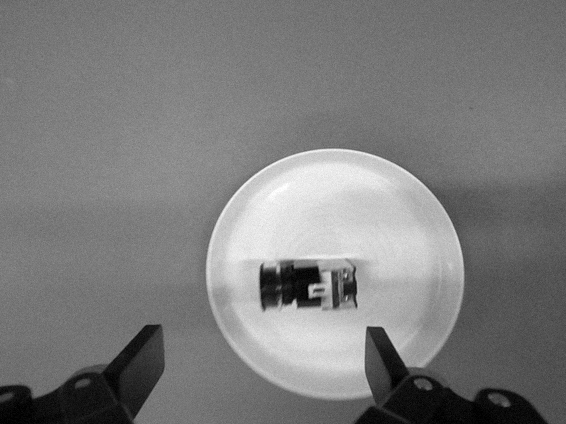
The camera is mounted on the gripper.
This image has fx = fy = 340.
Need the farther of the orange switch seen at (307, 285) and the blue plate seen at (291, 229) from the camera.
the blue plate
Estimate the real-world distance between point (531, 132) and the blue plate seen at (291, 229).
0.187 meters
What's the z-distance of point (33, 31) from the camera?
0.280 meters
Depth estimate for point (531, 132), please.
0.244 meters
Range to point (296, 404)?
0.282 meters
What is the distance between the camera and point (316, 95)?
0.259 meters
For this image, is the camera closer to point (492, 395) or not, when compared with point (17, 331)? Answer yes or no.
yes
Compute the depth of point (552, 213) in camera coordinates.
0.247 meters
